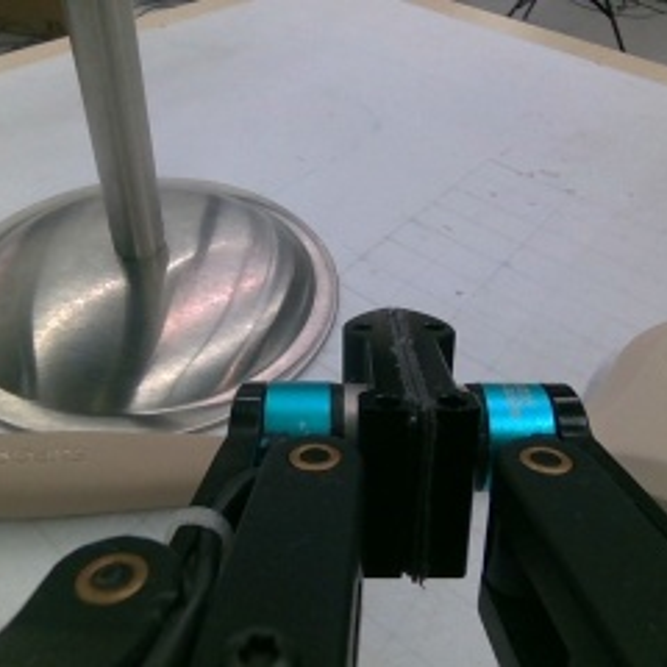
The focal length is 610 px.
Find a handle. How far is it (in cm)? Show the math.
Location: (6, 476)
Edges: (41, 434), (41, 515)
Size in the image = 515 − 434 = 81 px
True size ≈ 2.1 cm
Depth = focal length × true size ÷ size in the image = 610 × 2.1 ÷ 81 = 15.8 cm
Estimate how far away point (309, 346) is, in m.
0.216
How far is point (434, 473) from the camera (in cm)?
6.9
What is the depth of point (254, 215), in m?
0.265
